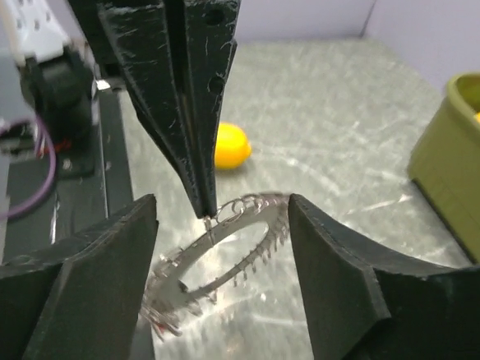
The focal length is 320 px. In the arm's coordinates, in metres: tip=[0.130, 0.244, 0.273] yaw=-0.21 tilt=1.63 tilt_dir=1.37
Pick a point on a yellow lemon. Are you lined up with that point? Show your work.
Yellow lemon: at (233, 146)
Spot straight below the gripper: (204, 349)
Offset right in the picture ~ 0.023 m
Offset up in the picture ~ 0.258 m
Picture right, in the arm's axes = (cos(yaw), sin(yaw)) = (cos(-0.21), sin(-0.21)) = (0.978, -0.208)
Picture up, in the arm's axes = (-sin(yaw), cos(yaw)) = (0.208, 0.978)
Move = offset right * picture right + offset up * picture up = 0.023 * (0.978, -0.208) + 0.258 * (0.208, 0.978) = (0.076, 0.248) m
New position = tip + move = (0.130, 0.244) + (0.076, 0.248) = (0.206, 0.492) m
Length of the move = sqrt(0.076**2 + 0.248**2) = 0.259 m
Lined up (within 0.02 m)? 0.259 >= 0.02, so no
